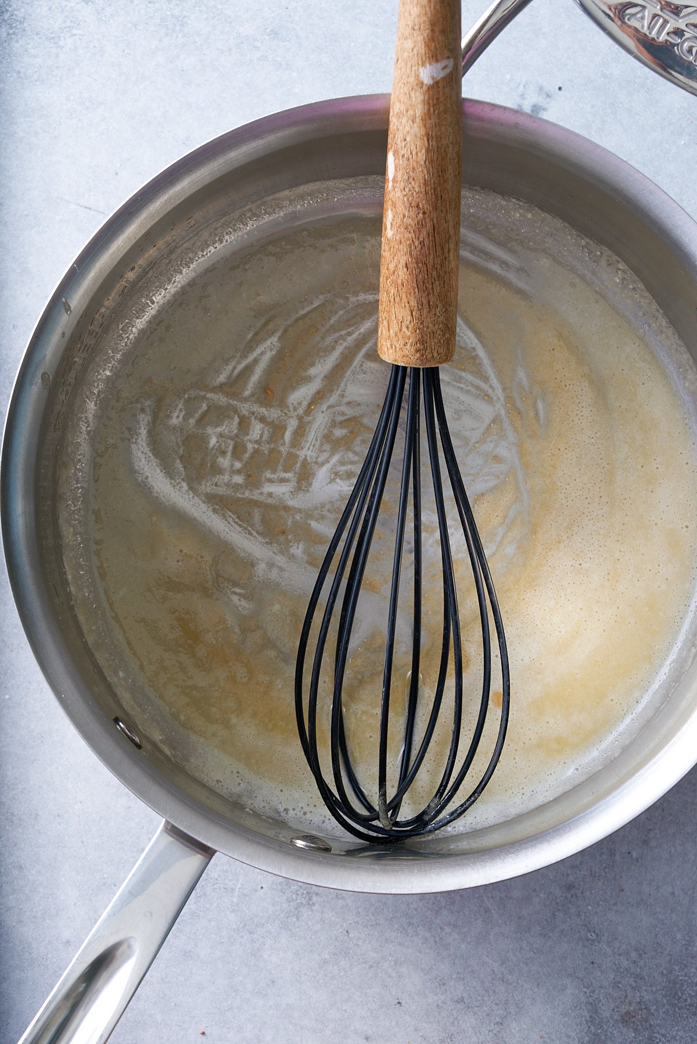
Ignore everything else; how wide is the black whisk wire?
Answer: About 0.059 m.
Determine the length of the black whisk wire.
Answer: About 0.140 m, I think.
What's the distance to the black whisk wire from the camera position?
Answer: The depth is 0.326 m.
